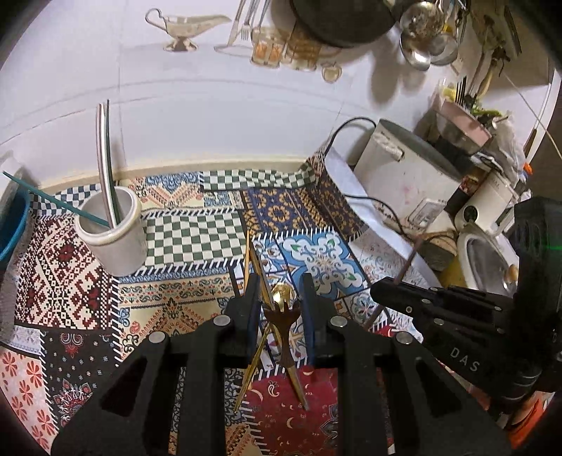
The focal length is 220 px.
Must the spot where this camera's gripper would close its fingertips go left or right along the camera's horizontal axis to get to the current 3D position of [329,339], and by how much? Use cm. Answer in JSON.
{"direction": "right", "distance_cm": 1.8}

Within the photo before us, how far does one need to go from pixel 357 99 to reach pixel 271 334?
499 mm

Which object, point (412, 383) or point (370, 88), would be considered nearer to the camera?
point (412, 383)

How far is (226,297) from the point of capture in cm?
27.1

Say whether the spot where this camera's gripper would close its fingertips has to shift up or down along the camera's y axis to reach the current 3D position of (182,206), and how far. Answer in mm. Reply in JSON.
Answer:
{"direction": "up", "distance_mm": 71}

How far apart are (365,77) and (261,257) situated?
0.440 m

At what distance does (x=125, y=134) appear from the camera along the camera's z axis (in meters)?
0.282

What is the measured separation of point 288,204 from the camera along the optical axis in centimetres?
43.6

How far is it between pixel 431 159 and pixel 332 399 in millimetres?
568

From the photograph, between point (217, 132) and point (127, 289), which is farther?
point (217, 132)

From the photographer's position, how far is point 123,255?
0.213m

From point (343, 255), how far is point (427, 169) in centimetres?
23.8

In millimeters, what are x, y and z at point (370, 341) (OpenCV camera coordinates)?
(33, 42, 66)

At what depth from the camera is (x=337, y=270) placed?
0.354 meters

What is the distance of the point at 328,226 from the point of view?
1.388ft

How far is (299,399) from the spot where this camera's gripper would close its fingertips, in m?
0.188

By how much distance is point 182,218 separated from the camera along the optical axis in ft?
1.101

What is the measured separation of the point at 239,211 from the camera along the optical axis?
0.386m

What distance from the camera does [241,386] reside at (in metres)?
0.196

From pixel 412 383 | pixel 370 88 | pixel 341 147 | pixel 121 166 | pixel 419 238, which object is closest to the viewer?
pixel 412 383

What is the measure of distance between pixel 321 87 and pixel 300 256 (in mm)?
334

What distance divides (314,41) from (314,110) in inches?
6.05

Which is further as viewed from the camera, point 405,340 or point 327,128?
point 327,128

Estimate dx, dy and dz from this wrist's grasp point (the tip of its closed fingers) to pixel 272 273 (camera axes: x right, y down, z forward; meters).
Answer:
(-0.013, 0.035, 0.186)

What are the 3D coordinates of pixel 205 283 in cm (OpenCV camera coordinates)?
(-10.4, 7.9, 27.6)

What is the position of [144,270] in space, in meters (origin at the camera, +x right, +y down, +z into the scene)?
(-0.195, 0.063, 0.258)

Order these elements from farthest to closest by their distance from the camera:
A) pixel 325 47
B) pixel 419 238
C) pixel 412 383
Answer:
1. pixel 419 238
2. pixel 325 47
3. pixel 412 383
